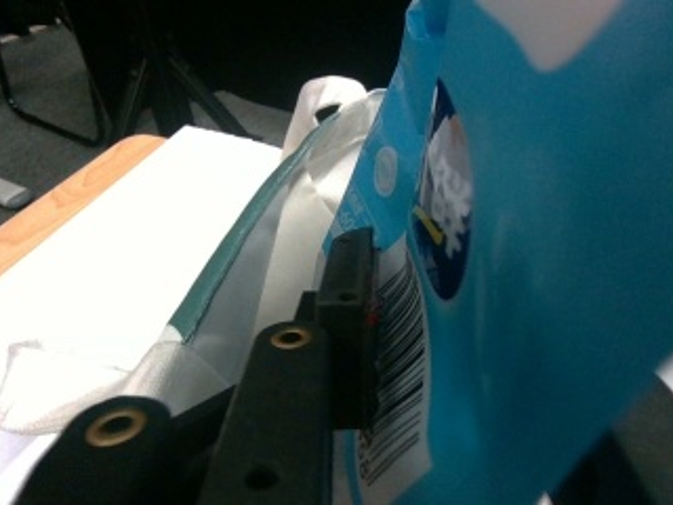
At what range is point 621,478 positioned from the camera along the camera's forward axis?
0.05 m

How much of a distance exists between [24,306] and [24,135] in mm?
1517

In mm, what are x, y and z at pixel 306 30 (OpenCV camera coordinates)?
(-74, -556, 1151)

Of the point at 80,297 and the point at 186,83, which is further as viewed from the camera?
the point at 186,83

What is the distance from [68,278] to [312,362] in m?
0.29

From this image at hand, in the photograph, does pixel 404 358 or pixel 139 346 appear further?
pixel 139 346

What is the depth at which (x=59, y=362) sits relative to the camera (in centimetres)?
14.8

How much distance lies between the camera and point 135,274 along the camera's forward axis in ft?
1.01

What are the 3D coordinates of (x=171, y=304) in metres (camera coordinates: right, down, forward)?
(-0.102, 0.032, 0.293)

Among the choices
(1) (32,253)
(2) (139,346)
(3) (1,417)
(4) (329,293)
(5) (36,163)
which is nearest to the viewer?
(4) (329,293)

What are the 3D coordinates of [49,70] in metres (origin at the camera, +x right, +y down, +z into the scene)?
(-1.082, -0.690, 1.815)

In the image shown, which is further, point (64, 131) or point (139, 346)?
point (64, 131)

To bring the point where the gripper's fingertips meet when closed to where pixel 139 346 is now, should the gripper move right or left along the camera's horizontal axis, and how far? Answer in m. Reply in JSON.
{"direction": "left", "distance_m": 0.131}

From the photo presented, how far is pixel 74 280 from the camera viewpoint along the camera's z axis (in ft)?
1.00

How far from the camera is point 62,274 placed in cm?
30.8

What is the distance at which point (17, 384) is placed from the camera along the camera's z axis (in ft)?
0.49

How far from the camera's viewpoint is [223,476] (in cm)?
5.1

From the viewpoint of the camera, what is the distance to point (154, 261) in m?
0.32

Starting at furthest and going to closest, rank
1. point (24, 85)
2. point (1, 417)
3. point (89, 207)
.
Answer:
point (24, 85), point (89, 207), point (1, 417)

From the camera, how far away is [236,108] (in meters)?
1.56

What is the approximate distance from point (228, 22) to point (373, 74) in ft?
1.38

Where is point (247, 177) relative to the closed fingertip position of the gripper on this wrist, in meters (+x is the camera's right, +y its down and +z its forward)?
(-0.091, -0.068, 0.265)

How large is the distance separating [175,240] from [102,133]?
4.397ft

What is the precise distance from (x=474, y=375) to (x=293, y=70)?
129.3 centimetres

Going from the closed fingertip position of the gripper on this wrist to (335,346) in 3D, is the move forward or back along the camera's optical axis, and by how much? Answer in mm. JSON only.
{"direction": "back", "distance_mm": 30}

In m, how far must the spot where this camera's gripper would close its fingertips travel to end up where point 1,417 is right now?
0.13

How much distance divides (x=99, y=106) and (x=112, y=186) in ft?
3.72
